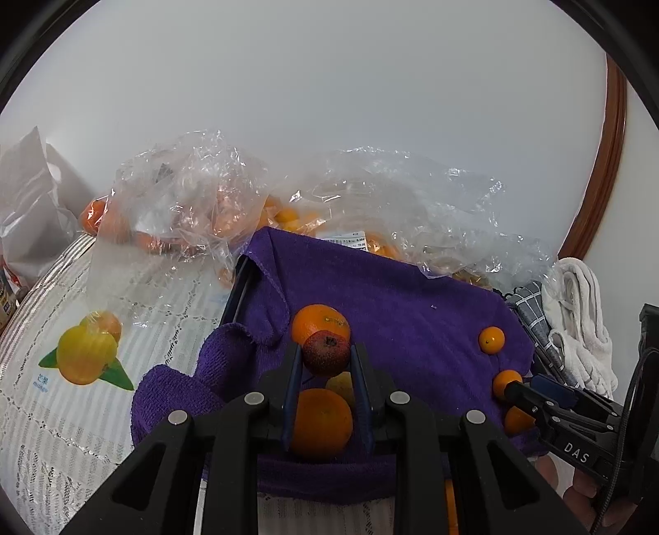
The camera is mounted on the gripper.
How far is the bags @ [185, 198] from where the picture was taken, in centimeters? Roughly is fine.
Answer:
Roughly 20 cm from the viewpoint.
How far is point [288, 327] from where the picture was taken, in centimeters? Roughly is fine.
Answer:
Roughly 19 cm from the viewpoint.
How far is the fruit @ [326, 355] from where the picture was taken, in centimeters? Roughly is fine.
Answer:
Roughly 11 cm from the viewpoint.
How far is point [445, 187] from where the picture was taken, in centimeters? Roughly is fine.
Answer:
Roughly 29 cm from the viewpoint.
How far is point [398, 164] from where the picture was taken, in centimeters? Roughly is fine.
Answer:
Roughly 29 cm from the viewpoint.
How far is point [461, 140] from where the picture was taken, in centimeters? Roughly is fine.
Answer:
Roughly 30 cm from the viewpoint.
